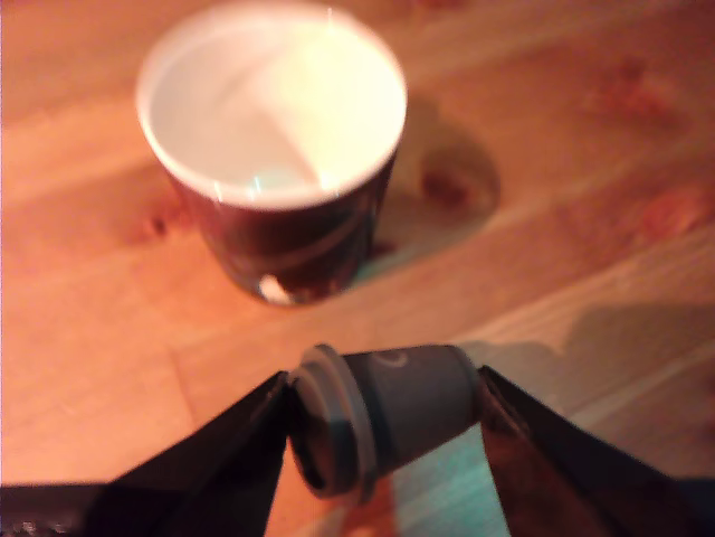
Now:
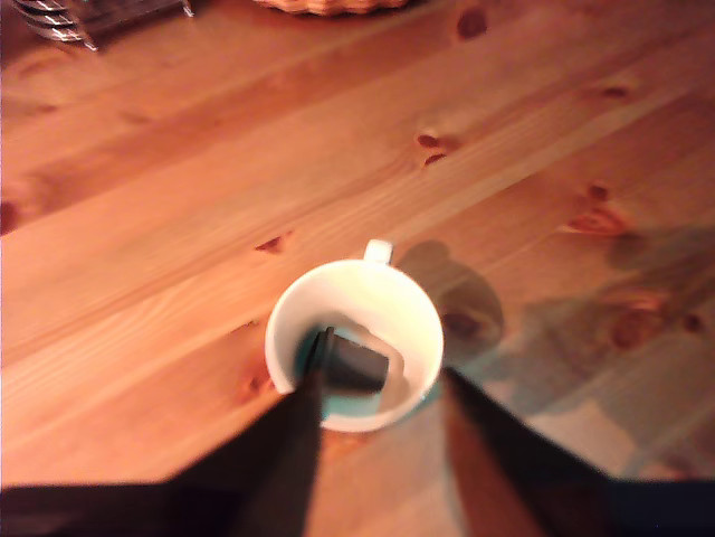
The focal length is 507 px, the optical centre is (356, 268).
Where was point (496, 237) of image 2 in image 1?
[500, 100]
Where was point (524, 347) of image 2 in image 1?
[523, 222]
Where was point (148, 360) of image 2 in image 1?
[21, 180]
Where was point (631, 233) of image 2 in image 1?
[671, 114]
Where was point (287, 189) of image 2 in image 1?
hidden
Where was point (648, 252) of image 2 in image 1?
[691, 137]
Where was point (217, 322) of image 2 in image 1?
[122, 149]
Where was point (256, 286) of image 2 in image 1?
hidden
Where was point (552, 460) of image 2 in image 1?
on the gripper
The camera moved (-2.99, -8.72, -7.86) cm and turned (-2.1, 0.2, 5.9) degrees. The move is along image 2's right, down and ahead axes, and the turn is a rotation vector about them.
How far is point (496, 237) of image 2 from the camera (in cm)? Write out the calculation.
Match in image 1: (500, 100)
Lens distortion: small
With the camera's turn undone = (500, 100) rotated by (2.1, -0.2, -5.9) degrees = (481, 65)
Parallax in y = 65 - 237 = -172 px
Pixels from centre = 65 - 268 = -203 px
Depth = (focal length * move down - pixels from centre * move ahead) / parallax = (507 * (-8.72) - (-203) * (-7.86)) / (-172) = (-4421.04 - 1595.58) / (-172) = -6016.62 / (-172) = 35.0 cm
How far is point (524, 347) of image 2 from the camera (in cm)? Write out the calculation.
Match in image 1: (523, 222)
Lens distortion: small
With the camera's turn undone = (523, 222) rotated by (2.1, -0.2, -5.9) degrees = (515, 186)
Parallax in y = 186 - 347 = -161 px
Pixels from centre = 186 - 268 = -82 px
Depth = (focal length * move down - pixels from centre * move ahead) / parallax = (507 * (-8.72) - (-82) * (-7.86)) / (-161) = (-4421.04 - 644.52) / (-161) = -5065.56 / (-161) = 31.5 cm
